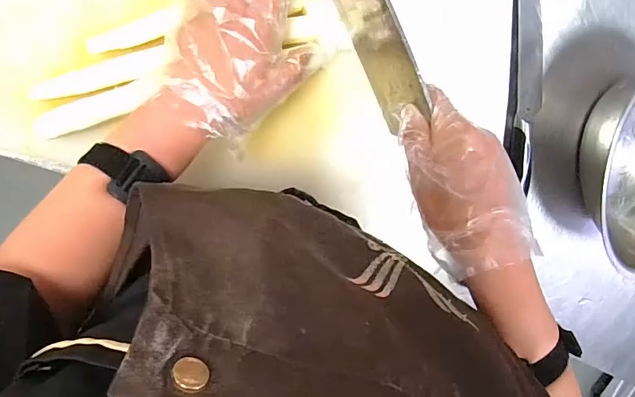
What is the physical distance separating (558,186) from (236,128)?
16.62 inches

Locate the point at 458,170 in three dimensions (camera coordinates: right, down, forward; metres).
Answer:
(0.086, -0.019, 0.292)

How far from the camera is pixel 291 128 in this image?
0.455 metres

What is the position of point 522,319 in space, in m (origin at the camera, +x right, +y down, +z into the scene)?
(0.134, 0.070, 0.289)

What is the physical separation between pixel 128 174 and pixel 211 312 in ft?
0.532

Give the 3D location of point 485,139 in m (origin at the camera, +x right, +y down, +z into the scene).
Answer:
(0.108, -0.040, 0.299)

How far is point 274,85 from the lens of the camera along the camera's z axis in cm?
36.6

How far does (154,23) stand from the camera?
0.372 meters

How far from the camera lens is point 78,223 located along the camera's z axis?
0.265 meters

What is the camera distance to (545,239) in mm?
597

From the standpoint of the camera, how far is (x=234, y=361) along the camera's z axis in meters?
0.158

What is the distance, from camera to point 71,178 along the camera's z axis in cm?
29.3

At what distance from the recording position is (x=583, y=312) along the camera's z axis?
2.212ft

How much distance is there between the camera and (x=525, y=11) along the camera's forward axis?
1.542 ft
